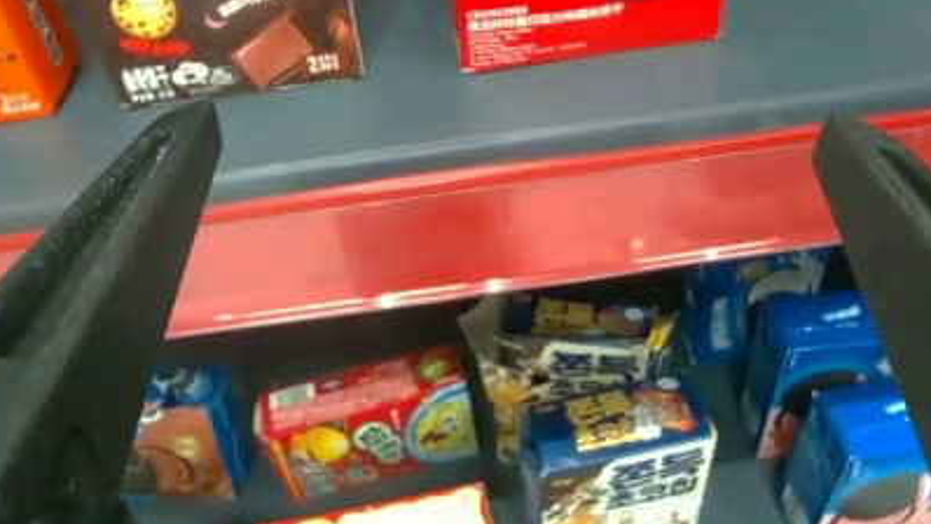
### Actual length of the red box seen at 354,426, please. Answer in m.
0.151

